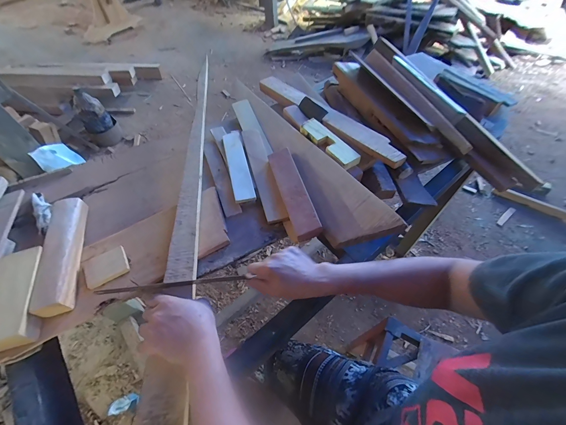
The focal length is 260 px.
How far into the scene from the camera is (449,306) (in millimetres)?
385

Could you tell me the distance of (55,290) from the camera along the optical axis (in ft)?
1.312

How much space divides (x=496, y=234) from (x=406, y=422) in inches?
54.68

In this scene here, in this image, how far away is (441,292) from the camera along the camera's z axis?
382mm

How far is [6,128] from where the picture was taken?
1243 millimetres

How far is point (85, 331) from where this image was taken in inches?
40.39

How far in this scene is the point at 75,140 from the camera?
1650 millimetres

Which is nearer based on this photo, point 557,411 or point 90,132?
point 557,411

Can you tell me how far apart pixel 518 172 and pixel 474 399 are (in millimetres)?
543

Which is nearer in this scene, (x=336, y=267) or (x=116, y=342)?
(x=336, y=267)

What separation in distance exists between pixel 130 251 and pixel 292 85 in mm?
635

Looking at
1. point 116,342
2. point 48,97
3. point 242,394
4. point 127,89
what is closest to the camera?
point 242,394

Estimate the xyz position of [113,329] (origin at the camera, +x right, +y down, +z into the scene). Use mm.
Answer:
(-681, 470, 1030)

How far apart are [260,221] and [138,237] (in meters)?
0.234

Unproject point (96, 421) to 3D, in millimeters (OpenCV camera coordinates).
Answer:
(-627, 705, 864)

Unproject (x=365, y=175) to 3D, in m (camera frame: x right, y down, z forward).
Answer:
(0.178, -0.079, 0.555)

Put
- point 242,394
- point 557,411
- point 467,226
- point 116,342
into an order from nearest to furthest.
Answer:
1. point 557,411
2. point 242,394
3. point 116,342
4. point 467,226

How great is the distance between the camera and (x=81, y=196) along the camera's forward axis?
583 mm

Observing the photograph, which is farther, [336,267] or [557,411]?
[336,267]

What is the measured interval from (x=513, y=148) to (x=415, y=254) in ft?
3.676

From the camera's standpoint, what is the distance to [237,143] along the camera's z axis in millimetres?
627

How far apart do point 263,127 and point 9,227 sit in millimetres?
565

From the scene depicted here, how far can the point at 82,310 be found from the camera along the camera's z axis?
41.8cm
